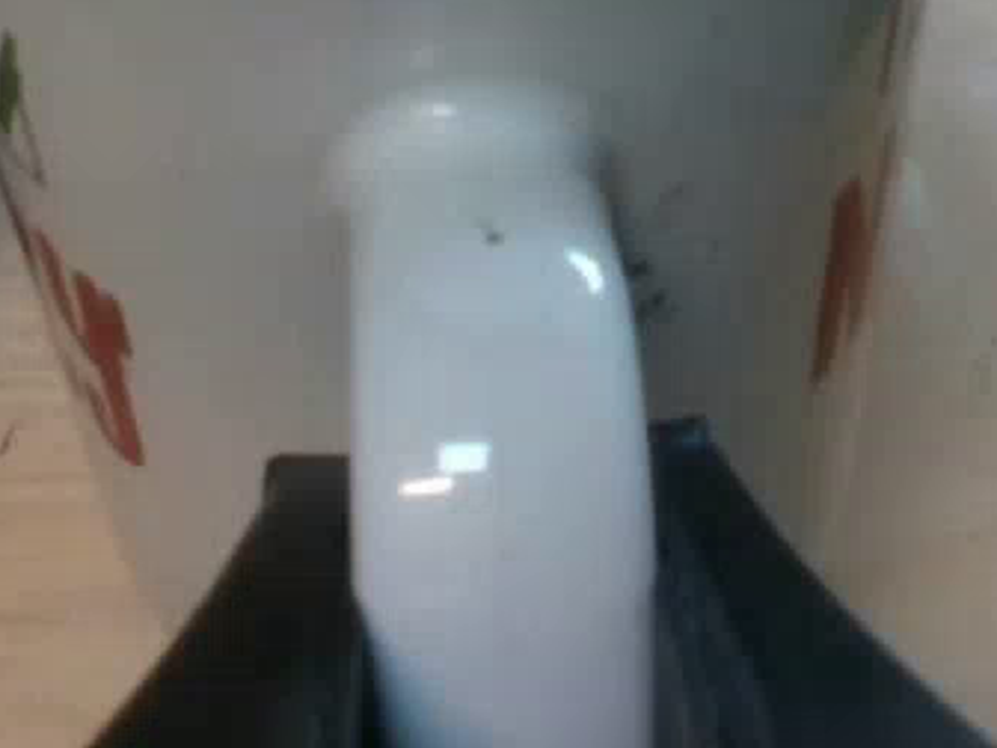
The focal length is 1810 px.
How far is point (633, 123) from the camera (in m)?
0.127
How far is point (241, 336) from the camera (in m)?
0.139
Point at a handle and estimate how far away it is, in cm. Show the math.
Position in the image: (499, 446)
Opposite edges: (350, 474), (649, 463)
Span in pixels = sqrt((649 - 350)^2 + (474 - 463)^2) = 299 px
Physical span: about 1.6 cm
Depth = focal length * physical span / span in pixels = 1810 * 1.6 / 299 = 9.7 cm
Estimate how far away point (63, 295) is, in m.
0.153
